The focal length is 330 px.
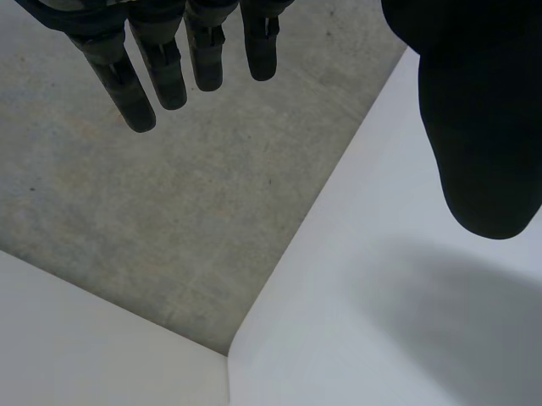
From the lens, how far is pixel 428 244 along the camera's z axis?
306mm

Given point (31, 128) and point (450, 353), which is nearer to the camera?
point (450, 353)

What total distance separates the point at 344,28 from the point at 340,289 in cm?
52.2

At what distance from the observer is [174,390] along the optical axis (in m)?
0.507

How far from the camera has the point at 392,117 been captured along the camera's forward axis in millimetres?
547

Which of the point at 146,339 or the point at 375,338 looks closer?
the point at 375,338

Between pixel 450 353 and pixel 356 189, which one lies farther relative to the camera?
pixel 356 189

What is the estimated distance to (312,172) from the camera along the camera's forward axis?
681 millimetres

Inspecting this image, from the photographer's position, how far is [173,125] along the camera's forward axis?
624mm

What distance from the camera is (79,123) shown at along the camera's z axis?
596mm

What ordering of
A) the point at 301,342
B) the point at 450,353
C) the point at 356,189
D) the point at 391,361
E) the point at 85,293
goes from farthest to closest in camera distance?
the point at 85,293
the point at 356,189
the point at 301,342
the point at 391,361
the point at 450,353

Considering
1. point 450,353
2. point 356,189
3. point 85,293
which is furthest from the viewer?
point 85,293

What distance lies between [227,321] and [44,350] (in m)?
0.327

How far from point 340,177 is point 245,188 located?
18.7 cm

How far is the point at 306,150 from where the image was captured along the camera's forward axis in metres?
0.674

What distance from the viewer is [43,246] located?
61.1 cm

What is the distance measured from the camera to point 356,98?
67.8 cm

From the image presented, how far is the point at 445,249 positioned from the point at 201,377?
1.540 feet

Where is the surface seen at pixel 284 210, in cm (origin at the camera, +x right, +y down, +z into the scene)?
(2.5, 0.9, 68.1)

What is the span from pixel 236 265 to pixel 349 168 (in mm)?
294

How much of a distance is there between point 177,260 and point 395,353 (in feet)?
1.576

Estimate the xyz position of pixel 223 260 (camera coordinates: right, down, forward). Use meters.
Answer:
(-0.098, 0.112, 0.673)

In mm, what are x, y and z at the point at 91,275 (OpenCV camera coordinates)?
(-346, 133, 632)
